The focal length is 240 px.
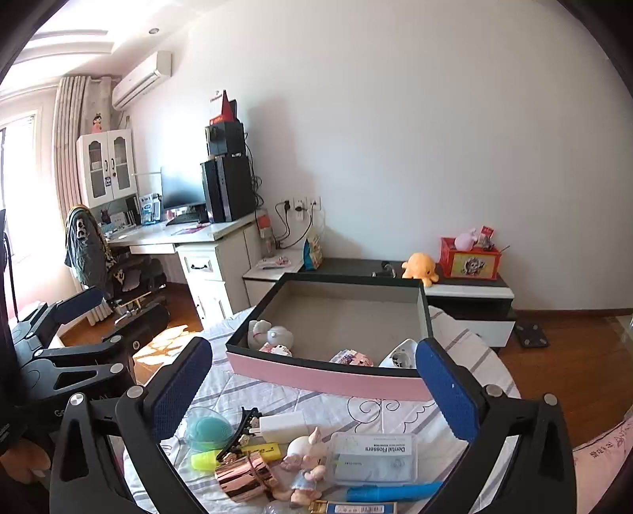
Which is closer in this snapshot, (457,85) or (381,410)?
(381,410)

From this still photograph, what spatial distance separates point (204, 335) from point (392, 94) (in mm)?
1455

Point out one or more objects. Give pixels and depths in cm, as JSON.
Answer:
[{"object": "pink-sided box", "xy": [328, 378], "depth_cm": 28.4}]

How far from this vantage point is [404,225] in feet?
4.453

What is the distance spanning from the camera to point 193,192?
1.510 m

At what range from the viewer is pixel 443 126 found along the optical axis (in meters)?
1.053

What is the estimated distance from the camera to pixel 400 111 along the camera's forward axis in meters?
1.096

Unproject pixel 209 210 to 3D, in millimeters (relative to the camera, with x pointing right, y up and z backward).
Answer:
(-599, 353, -1301)

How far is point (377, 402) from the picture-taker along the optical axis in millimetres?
274

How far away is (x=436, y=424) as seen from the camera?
8.69 inches

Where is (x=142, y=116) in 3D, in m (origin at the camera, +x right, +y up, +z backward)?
(-1.635, 1.495, -1.561)

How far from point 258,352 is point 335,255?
51.15 inches

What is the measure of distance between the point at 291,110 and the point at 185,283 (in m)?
1.843

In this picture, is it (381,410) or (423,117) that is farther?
(423,117)

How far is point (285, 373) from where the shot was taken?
0.996 feet

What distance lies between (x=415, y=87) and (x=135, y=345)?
1.568 metres

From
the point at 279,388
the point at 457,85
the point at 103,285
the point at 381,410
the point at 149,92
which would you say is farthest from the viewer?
the point at 149,92

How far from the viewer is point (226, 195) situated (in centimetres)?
124.0
